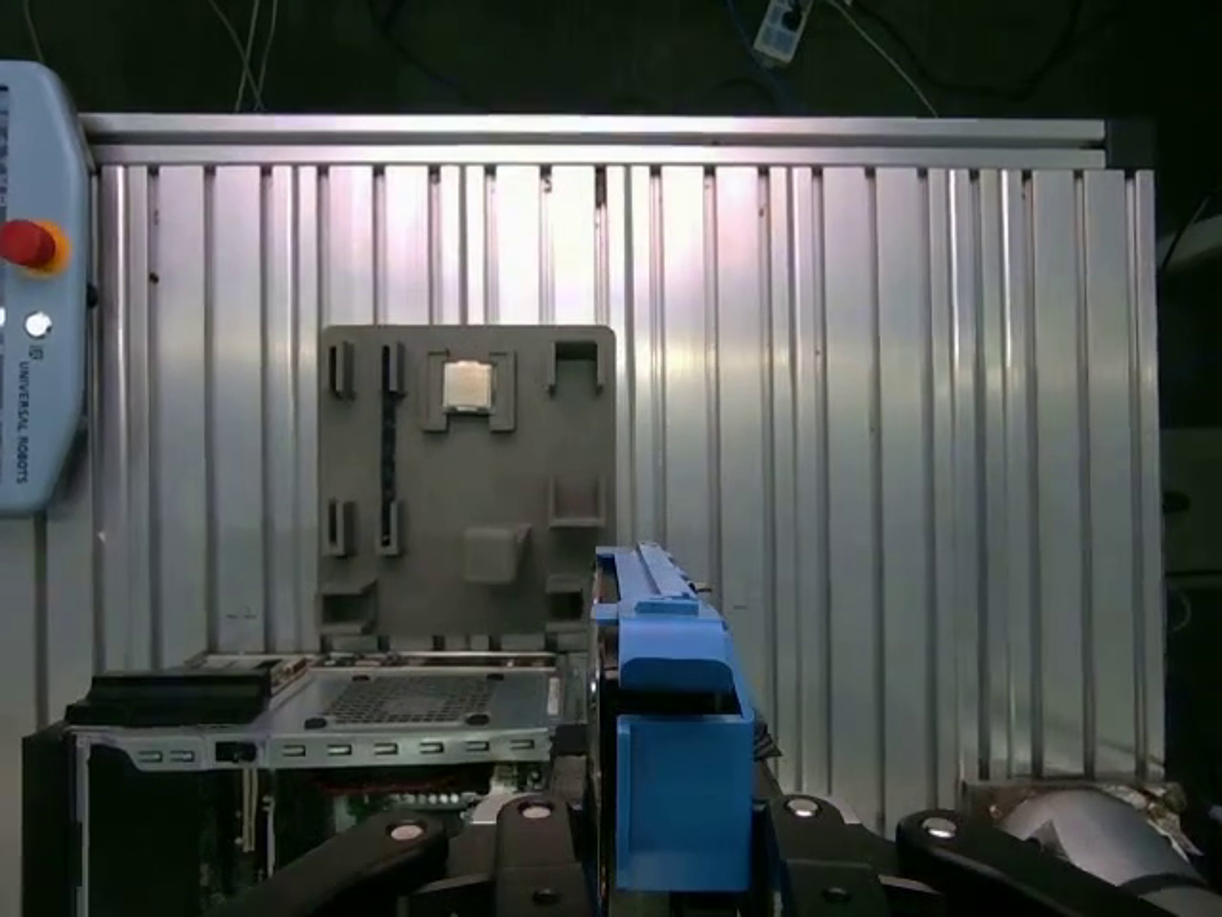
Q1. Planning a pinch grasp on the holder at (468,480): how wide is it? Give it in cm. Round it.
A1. 21

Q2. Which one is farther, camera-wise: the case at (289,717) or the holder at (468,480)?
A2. holder

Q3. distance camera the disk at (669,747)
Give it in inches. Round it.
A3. 5

